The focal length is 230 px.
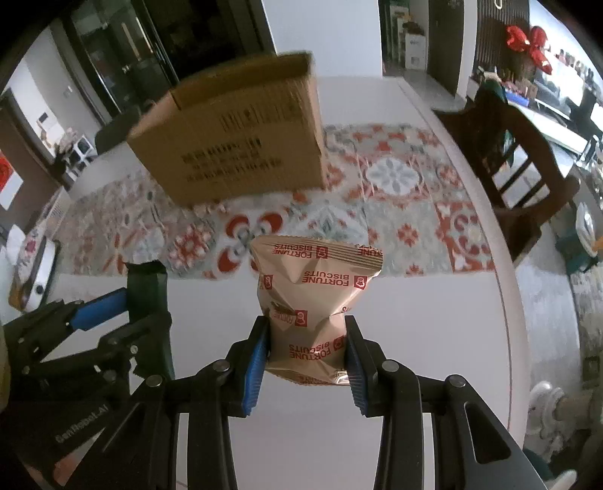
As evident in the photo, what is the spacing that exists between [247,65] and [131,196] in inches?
14.10

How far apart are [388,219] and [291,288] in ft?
0.632

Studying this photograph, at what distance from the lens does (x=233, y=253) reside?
0.263 meters

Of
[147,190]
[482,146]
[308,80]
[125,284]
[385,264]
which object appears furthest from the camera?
[482,146]

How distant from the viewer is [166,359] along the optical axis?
0.396ft

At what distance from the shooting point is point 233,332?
219mm

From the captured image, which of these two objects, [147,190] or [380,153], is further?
[147,190]

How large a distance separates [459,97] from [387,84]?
225.9cm

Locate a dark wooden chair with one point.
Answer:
(519,158)

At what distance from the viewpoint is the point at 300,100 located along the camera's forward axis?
0.573 ft

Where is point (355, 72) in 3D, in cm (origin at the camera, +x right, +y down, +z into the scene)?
(29.4, -108.1, 99.9)

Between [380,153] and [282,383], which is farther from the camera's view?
[380,153]

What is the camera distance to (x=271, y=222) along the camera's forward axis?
27.5 cm

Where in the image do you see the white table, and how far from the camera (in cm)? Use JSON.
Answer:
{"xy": [433, 320], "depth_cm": 19.1}

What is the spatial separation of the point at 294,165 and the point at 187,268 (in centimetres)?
18.0

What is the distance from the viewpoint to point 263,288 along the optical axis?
0.102 meters

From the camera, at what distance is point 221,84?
258 mm

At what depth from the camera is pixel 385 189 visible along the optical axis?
10.68 inches

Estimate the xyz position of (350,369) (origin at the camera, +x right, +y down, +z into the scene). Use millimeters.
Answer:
(18, 45, 86)
